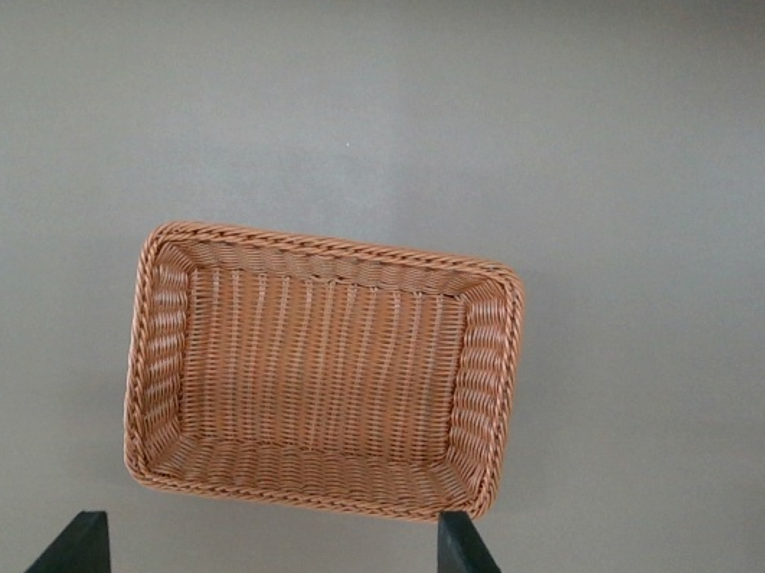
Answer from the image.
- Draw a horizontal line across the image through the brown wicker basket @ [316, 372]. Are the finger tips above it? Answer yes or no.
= no
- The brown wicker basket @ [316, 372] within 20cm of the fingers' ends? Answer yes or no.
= no
